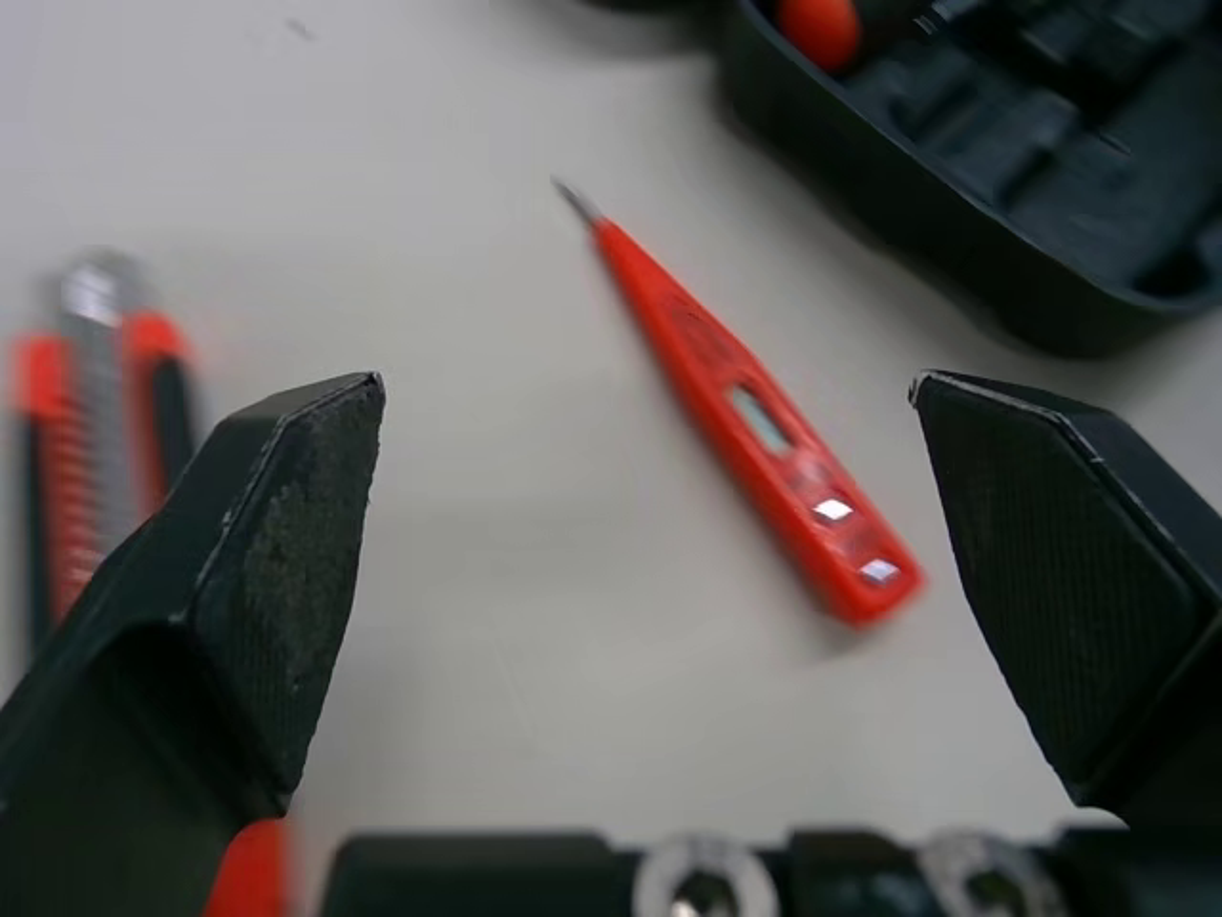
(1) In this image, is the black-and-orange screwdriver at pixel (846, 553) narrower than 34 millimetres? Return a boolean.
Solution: True
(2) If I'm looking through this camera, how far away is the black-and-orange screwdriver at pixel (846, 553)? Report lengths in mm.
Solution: 157 millimetres.
